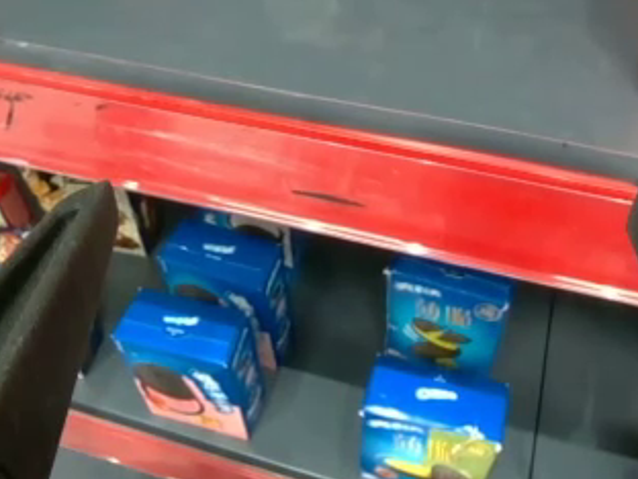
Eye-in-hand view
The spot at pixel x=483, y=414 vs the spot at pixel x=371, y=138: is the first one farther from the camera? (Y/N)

Y

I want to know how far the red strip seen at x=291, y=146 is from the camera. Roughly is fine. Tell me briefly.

The camera is 0.24m from the red strip seen at x=291, y=146.

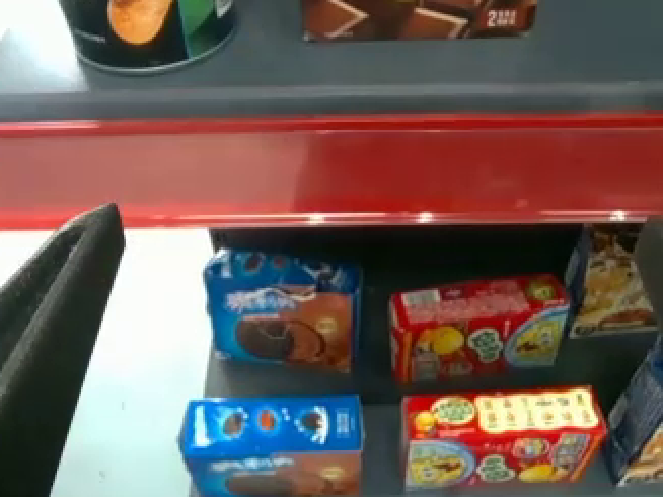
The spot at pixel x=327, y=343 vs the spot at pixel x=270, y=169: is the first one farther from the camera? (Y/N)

Y

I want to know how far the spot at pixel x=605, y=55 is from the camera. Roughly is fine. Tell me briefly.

The camera is 0.25m from the spot at pixel x=605, y=55.

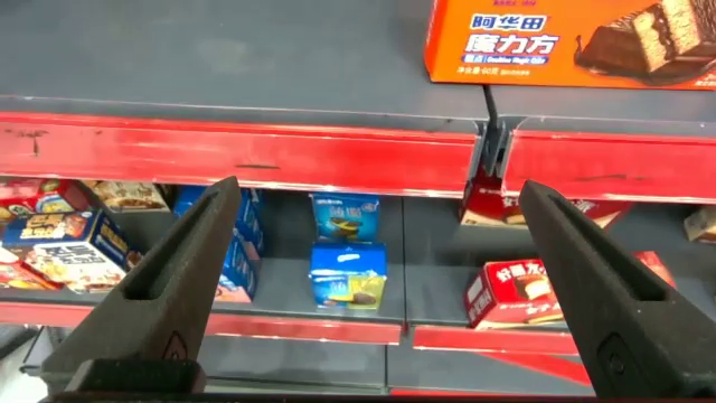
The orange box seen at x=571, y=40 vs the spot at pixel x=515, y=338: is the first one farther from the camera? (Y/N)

N

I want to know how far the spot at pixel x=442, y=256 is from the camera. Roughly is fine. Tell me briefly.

The camera is 0.62m from the spot at pixel x=442, y=256.

